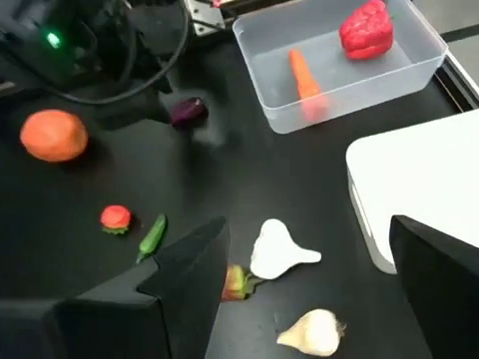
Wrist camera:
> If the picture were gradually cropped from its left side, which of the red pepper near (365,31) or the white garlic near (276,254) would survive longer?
The red pepper
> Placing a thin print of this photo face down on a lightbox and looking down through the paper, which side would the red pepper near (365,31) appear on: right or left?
Left
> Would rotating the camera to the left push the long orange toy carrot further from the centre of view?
Yes
